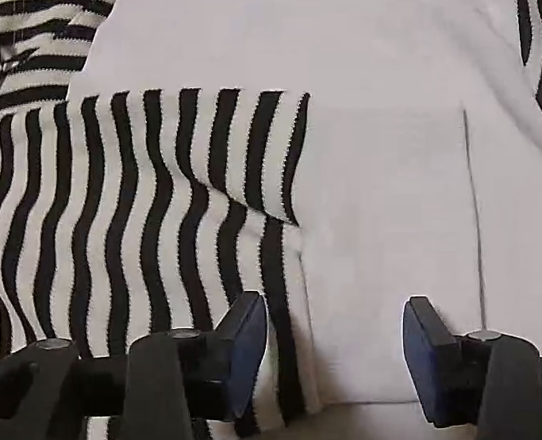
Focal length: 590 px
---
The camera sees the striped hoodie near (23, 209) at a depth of 23.8 cm.
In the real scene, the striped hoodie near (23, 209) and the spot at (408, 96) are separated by 16.3 cm, point to point.
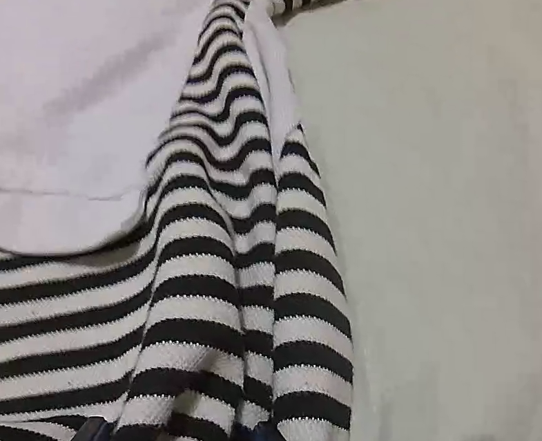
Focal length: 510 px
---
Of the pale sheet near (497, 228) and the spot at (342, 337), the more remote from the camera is the pale sheet near (497, 228).
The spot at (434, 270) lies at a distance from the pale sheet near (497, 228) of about 4.4 cm.
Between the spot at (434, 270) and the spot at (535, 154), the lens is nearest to the spot at (434, 270).
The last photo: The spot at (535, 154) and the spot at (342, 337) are 17.2 cm apart.
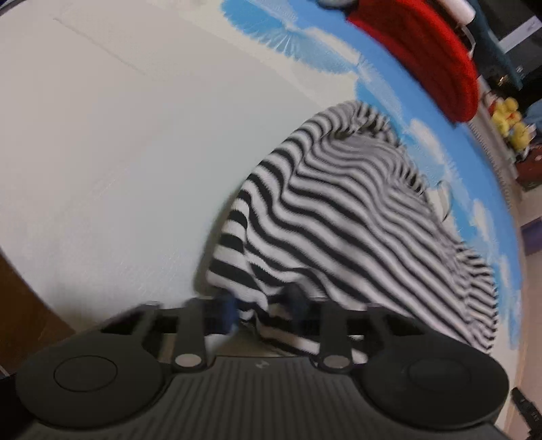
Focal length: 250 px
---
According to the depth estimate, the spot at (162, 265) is 16.4 cm from the camera.
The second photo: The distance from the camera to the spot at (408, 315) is 19.7 cm.
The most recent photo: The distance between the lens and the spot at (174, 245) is 17.3 cm.
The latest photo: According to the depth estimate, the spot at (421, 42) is 51.5 cm from the camera.
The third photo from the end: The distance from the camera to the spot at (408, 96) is 20.7 cm.
